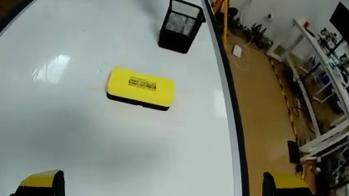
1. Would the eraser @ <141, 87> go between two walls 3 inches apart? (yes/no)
Yes
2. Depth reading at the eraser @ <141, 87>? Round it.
11 inches
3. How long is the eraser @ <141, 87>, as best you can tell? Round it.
4 inches
